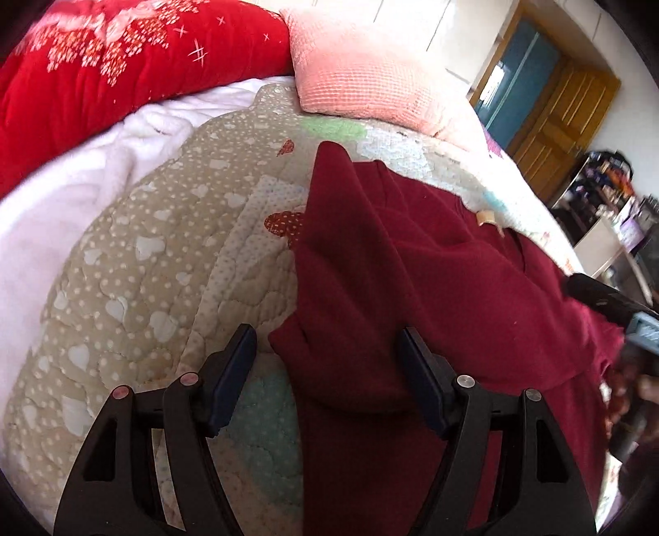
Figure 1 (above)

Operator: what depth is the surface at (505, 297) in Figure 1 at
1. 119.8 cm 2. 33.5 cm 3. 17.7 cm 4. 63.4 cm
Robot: 3
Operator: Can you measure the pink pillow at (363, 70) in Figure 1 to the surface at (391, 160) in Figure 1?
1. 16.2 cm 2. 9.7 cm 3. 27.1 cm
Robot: 1
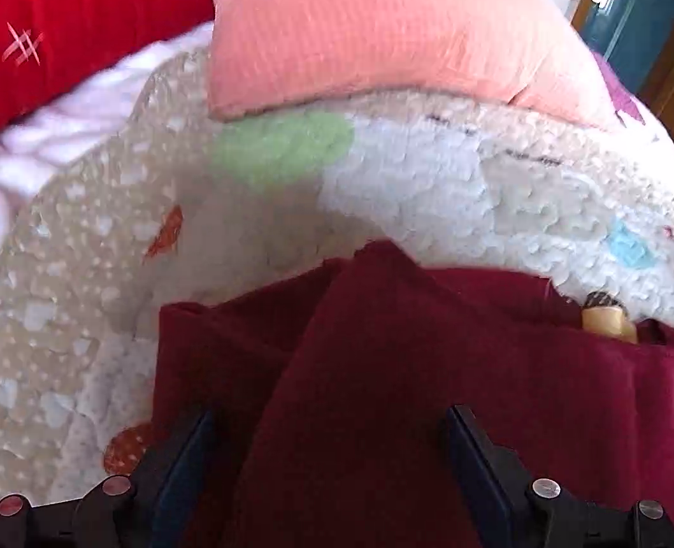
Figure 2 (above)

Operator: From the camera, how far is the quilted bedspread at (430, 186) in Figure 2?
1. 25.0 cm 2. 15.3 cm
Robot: 1
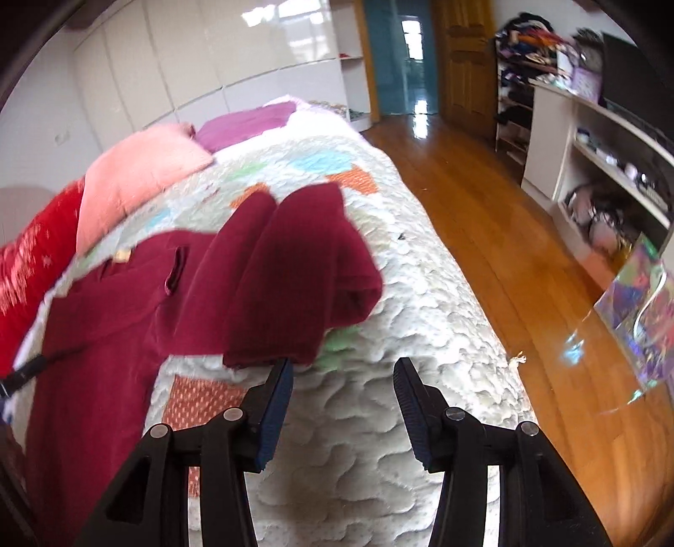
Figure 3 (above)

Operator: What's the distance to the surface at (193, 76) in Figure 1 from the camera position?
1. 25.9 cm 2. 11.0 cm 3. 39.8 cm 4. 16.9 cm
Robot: 1
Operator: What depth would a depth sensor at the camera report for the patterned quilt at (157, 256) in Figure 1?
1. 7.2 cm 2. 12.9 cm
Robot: 2
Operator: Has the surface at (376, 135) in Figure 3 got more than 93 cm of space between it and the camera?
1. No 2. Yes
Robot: 2
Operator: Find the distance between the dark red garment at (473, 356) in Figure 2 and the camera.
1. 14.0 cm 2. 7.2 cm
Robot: 1
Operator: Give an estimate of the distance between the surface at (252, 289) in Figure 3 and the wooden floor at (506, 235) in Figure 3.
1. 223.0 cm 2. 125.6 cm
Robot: 2
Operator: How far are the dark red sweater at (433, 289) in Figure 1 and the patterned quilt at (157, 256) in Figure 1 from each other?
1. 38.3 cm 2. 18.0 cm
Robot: 2
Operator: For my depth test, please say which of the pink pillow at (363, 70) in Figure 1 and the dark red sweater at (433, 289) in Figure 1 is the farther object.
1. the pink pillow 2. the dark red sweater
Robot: 1
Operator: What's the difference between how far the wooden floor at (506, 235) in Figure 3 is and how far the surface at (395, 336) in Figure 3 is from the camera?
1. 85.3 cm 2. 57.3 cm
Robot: 1
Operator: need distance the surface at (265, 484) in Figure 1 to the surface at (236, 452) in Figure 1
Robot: 2.0 cm
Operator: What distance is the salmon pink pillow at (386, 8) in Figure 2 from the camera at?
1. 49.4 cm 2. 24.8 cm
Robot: 2
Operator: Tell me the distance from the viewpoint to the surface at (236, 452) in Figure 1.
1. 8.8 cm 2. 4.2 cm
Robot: 1
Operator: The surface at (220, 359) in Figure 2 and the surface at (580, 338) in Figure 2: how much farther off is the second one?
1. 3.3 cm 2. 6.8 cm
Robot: 1
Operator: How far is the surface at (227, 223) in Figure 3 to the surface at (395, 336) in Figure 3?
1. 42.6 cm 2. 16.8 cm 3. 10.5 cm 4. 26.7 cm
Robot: 2
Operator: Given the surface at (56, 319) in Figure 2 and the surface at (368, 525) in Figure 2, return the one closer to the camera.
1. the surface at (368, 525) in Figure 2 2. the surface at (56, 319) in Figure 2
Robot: 1
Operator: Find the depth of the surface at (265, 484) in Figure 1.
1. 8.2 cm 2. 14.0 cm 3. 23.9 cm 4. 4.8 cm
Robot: 1
